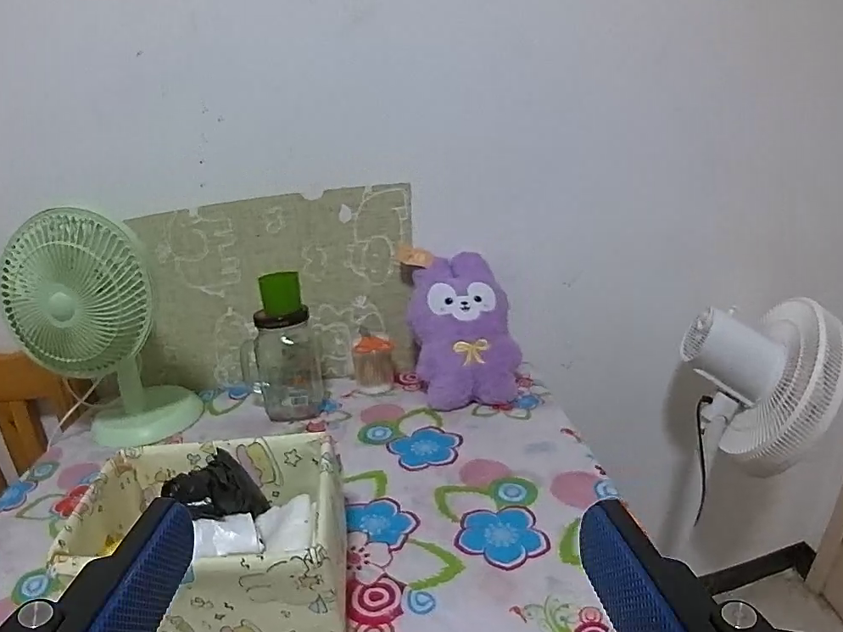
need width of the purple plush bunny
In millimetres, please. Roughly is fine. 122
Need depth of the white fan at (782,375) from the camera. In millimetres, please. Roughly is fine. 612
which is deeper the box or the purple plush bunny purple plush bunny
